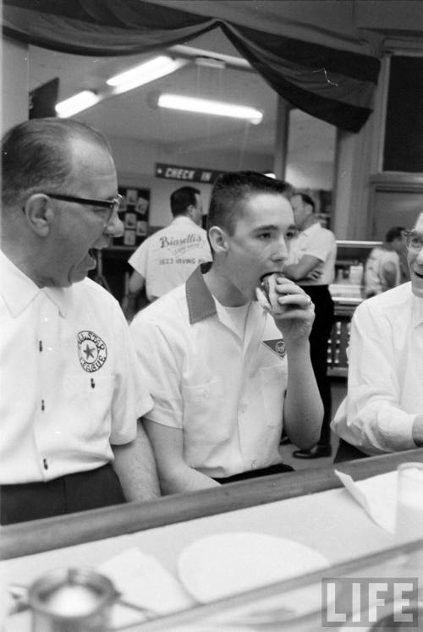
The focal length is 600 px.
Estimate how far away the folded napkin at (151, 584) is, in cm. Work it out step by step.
Endpoints: (122, 551), (164, 615)
True size ≈ 9.0 cm
Apparent size = √((164 - 122)² + (615 - 551)²) = 77 px
Depth = focal length × true size / apparent size = 600 × 9.0 / 77 = 70.1 cm
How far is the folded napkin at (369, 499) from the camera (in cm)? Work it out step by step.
Endpoints: (392, 471), (392, 533)
True size ≈ 10.2 cm
Apparent size = 533 - 471 = 62 px
Depth = focal length × true size / apparent size = 600 × 10.2 / 62 = 98.7 cm
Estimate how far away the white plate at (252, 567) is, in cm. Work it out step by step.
Endpoints: (184, 588), (315, 550)
True size ≈ 17.3 cm
Apparent size = √((315 - 184)² + (588 - 550)²) = 136 px
Depth = focal length × true size / apparent size = 600 × 17.3 / 136 = 76.3 cm
